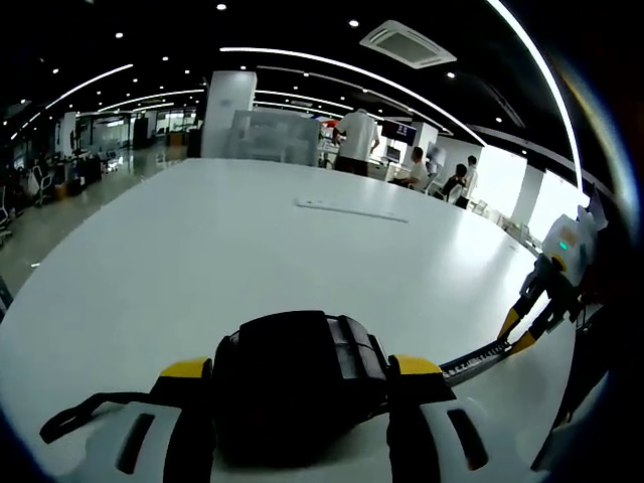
Please tell me the depth of the tape measure case at x=298, y=372 as seen from the camera. Give it in centimetres. Number only.
Answer:
6.6
Is point x=336, y=220 out past 30 centimeters from the camera? True or false?
Answer:
True.
In the actual world, point x=211, y=338 is how far from the tape measure case at x=298, y=372 (centimetres)? Number only.
Answer:
11.2
